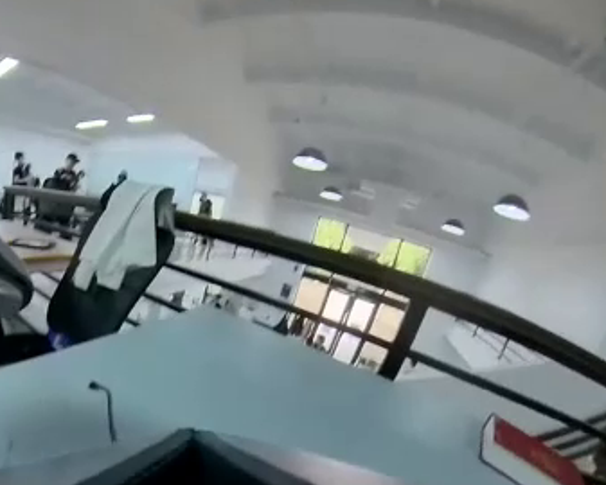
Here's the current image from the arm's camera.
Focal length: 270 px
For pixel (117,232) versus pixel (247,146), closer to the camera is pixel (117,232).
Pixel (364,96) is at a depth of 14.8 feet.
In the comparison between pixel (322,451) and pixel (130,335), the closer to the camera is pixel (322,451).
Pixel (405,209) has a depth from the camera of 21.1 feet.
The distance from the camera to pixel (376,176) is 20.6 feet.
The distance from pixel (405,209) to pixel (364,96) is 9.1 feet.
